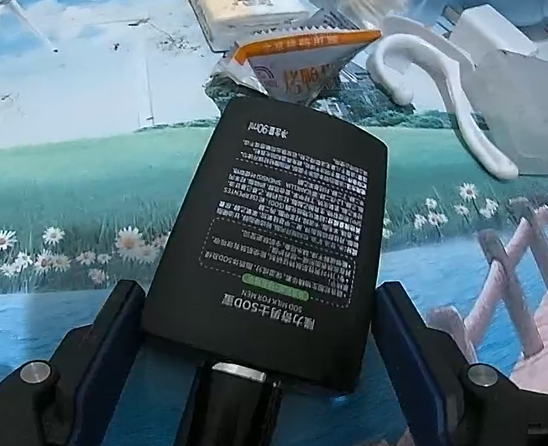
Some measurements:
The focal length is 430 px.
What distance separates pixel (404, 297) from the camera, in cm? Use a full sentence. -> In this image, the depth of pixel (404, 297) is roughly 11.0 centimetres.
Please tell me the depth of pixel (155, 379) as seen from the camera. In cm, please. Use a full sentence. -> In camera coordinates, pixel (155, 379) has a depth of 11.7 centimetres.
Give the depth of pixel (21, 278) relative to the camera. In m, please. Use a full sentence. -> From where the picture was taken, pixel (21, 278) is about 0.123 metres away.
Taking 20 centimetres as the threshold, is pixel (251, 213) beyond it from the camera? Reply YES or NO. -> NO
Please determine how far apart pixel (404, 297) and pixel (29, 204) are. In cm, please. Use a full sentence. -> In the real scene, pixel (404, 297) and pixel (29, 204) are separated by 12.8 centimetres, point to point.
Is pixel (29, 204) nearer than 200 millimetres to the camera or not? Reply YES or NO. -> YES
